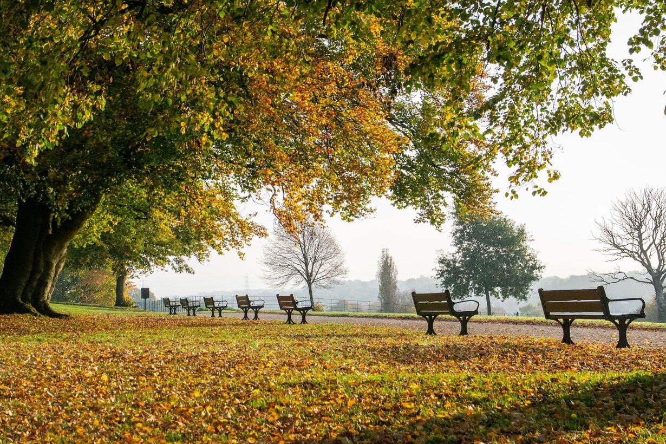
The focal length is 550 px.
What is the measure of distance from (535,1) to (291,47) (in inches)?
154

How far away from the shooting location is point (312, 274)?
167ft

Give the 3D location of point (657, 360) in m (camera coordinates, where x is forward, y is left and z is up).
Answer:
(8.79, -5.16, -2.20)

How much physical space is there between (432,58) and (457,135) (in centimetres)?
238

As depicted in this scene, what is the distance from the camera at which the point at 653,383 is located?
19.1 feet

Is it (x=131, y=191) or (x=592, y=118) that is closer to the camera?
(x=592, y=118)

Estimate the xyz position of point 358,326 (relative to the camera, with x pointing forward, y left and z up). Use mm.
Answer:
(16945, -792, -3213)

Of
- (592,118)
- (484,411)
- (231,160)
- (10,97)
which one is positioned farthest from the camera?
(231,160)

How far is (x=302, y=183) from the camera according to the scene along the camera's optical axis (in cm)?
1382

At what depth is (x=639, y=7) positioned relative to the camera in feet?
33.3

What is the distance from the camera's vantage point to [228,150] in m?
16.2

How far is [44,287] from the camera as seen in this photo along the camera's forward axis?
714 inches

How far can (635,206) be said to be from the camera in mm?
35791

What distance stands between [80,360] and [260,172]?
6481 mm

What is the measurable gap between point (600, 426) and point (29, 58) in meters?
7.87

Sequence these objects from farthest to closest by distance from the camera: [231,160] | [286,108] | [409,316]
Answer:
[409,316]
[231,160]
[286,108]

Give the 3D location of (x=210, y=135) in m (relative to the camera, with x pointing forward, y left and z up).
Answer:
(14.25, 3.21, 2.27)

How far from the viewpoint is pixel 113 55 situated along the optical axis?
1278 cm

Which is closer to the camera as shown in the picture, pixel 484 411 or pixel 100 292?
pixel 484 411

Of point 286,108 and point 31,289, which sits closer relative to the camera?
point 286,108

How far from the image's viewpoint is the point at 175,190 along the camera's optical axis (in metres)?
16.1

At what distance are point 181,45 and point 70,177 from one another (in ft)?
25.5

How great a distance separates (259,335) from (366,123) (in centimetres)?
583
